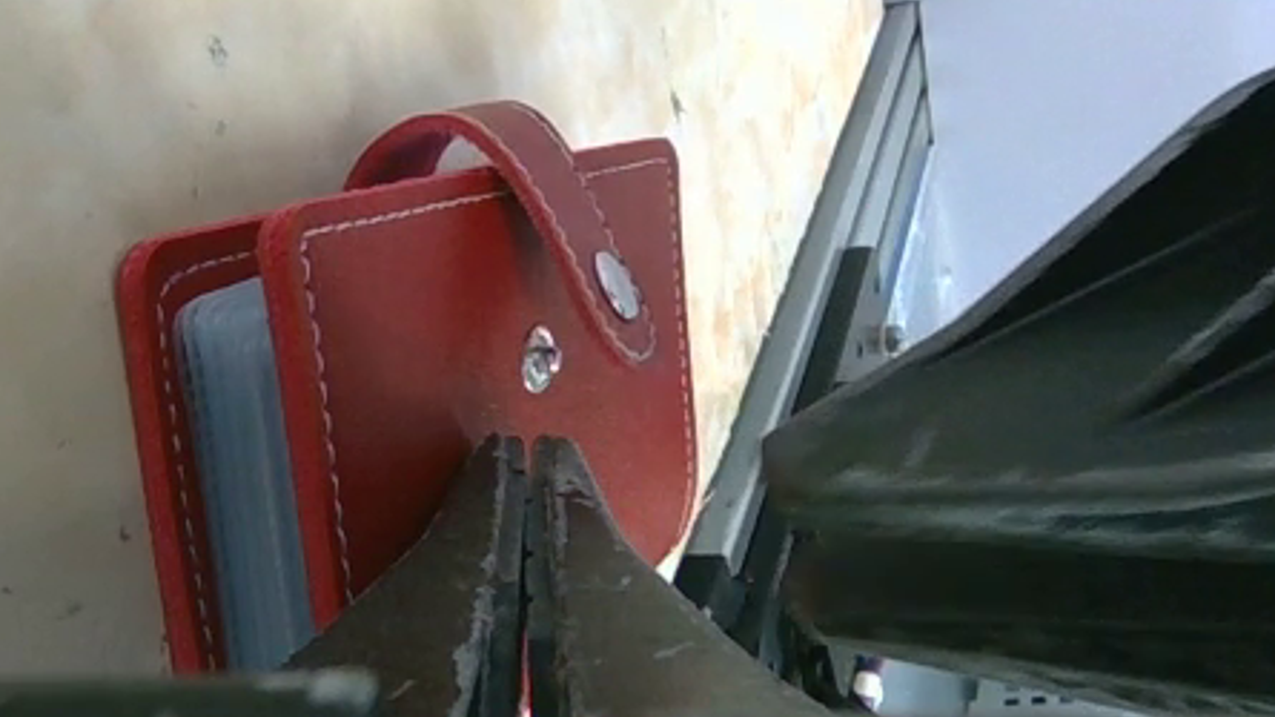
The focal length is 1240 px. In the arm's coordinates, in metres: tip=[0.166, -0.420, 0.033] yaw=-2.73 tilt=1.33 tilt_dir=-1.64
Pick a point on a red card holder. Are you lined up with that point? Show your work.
Red card holder: at (474, 288)
Spot straight below the gripper: (524, 462)
Offset right in the image ≈ -0.011 m
Offset up in the image ≈ 0.019 m
Image right, in the arm's axes = (cos(yaw), sin(yaw)) = (cos(-2.73), sin(-2.73)) = (-0.916, -0.400)
Image up, in the arm's axes = (-sin(yaw), cos(yaw)) = (0.400, -0.916)
Move = offset right * image right + offset up * image up = -0.011 * (-0.916, -0.400) + 0.019 * (0.400, -0.916) = (0.018, -0.013) m
Target = tip + move = (0.166, -0.420) + (0.018, -0.013) = (0.184, -0.433) m
Distance to move = sqrt(0.018^2 + (-0.013)^2) = 0.022 m
Lined up (within 0.02 m)? 0.022 >= 0.02, so no
